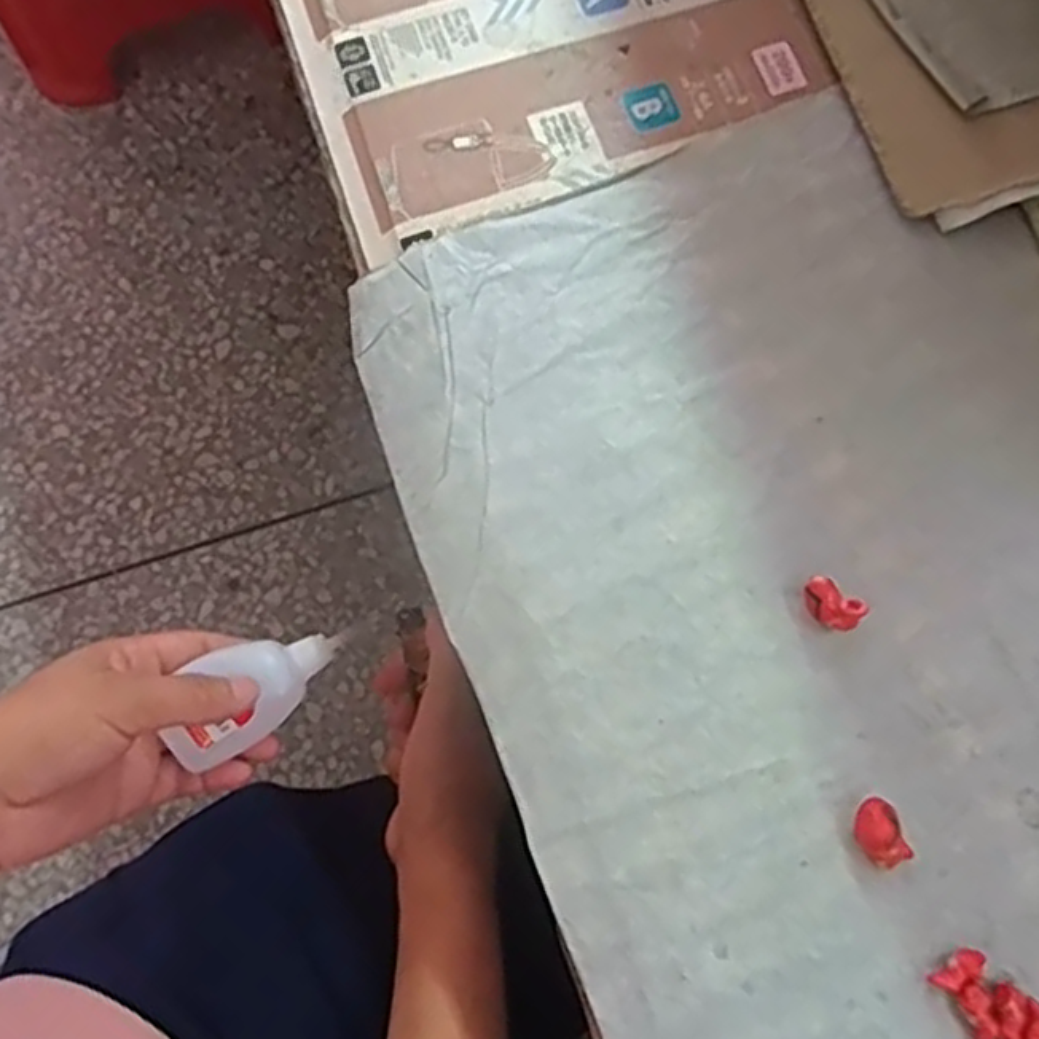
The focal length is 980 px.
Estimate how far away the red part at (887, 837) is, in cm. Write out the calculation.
Edges: (864, 799), (893, 868)
True size: about 2.4 cm
Apparent size = sqrt((893 - 864)^2 + (868 - 799)^2) = 75 px
Distance = focal length * true size / apparent size = 980 * 2.4 / 75 = 31.4 cm
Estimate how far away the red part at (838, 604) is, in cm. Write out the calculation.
Edges: (803, 587), (859, 624)
True size: about 2.3 cm
Apparent size = sqrt((859 - 803)^2 + (624 - 587)^2) = 67 px
Distance = focal length * true size / apparent size = 980 * 2.3 / 67 = 33.6 cm
